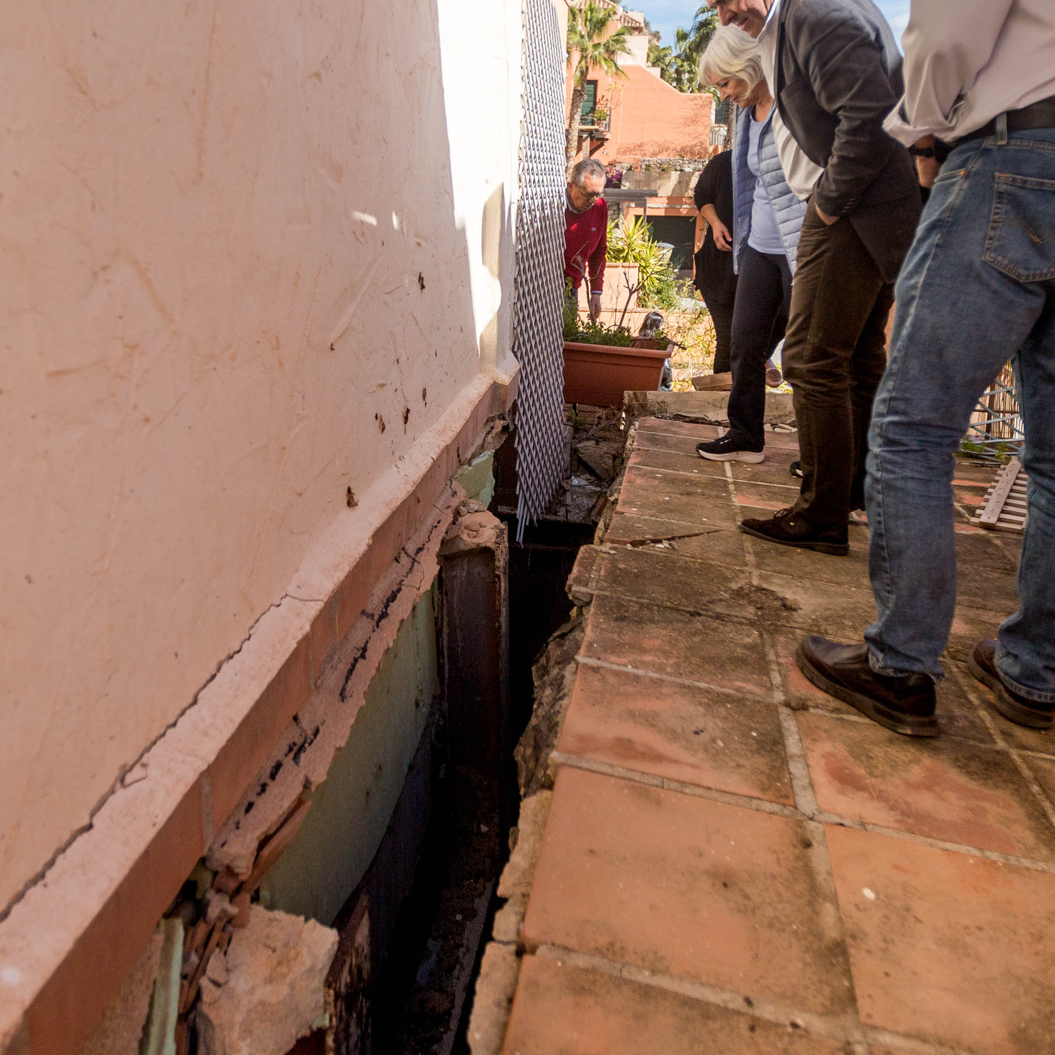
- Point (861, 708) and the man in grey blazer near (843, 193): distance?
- Straight line: 118 centimetres.
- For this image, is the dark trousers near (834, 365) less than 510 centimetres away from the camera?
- yes
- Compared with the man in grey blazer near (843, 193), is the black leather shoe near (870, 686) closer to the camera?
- yes
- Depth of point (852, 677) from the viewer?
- It's 220 centimetres away.
